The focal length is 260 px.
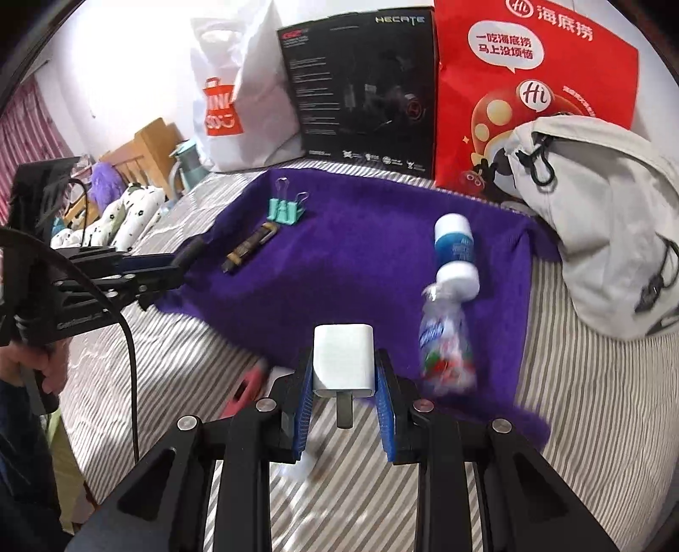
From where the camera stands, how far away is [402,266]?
23.7cm

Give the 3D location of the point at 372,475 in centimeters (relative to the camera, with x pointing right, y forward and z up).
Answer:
(1.9, 14.6, -12.9)

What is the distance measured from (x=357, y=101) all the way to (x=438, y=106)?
10.6 centimetres

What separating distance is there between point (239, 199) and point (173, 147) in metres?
0.70

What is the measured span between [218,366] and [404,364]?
0.533 ft

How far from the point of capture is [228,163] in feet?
1.28

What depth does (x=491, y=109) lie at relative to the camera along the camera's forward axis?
7.30 inches

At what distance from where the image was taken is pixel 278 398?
0.259 ft

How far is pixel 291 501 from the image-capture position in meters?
0.14

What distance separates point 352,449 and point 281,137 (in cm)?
42.2

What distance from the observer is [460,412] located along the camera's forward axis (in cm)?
13.9

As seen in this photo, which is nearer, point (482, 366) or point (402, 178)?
point (482, 366)

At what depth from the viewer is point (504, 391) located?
133 millimetres

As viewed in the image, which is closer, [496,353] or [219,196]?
[496,353]

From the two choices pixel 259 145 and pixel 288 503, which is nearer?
pixel 288 503

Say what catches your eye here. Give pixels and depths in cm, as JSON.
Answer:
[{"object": "blue-and-white bottle", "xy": [454, 242], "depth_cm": 20.2}, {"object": "brown patterned bar", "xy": [250, 248], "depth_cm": 27.2}, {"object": "purple cloth", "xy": [360, 255], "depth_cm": 25.2}, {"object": "white charger plug", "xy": [343, 359], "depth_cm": 10.4}, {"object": "teal binder clip", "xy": [285, 210], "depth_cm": 29.0}]

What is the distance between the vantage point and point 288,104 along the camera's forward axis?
1.044ft

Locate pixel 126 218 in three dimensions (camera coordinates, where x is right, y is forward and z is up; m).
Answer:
(-0.992, 0.839, 0.315)
